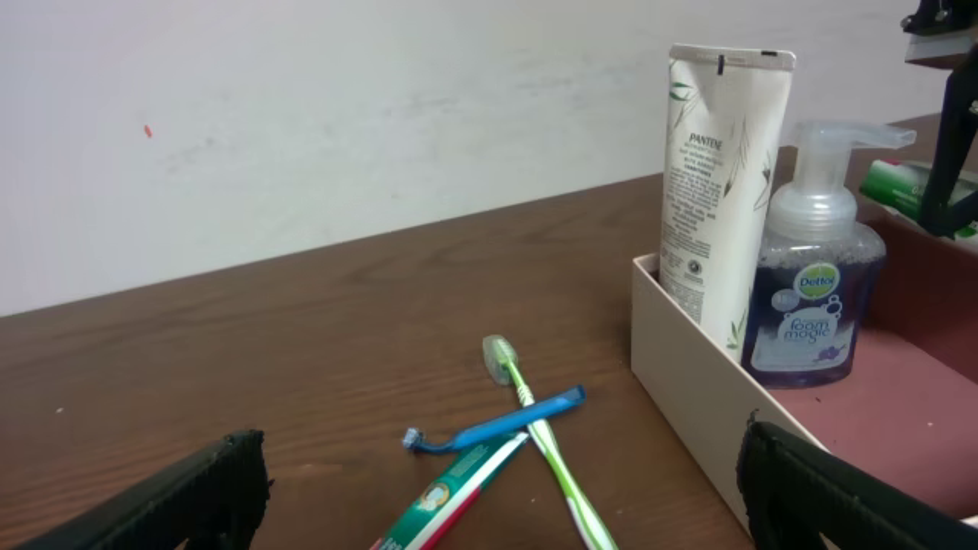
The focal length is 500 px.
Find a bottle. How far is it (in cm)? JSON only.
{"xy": [822, 252], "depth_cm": 27.4}
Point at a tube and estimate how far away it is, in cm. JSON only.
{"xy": [728, 83], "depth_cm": 22.4}
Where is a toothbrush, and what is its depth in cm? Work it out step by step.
Location: (555, 405)
Opposite edges: (405, 446), (581, 402)
Apparent size = √((581 − 405)² + (446 − 402)²) = 181 px
Actual size ≈ 11.7 cm
Distance = focal length × actual size / apparent size = 500 × 11.7 / 181 = 32.3 cm
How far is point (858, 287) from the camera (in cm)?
28.3
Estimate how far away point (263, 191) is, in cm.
56.8
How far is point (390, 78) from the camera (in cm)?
54.1
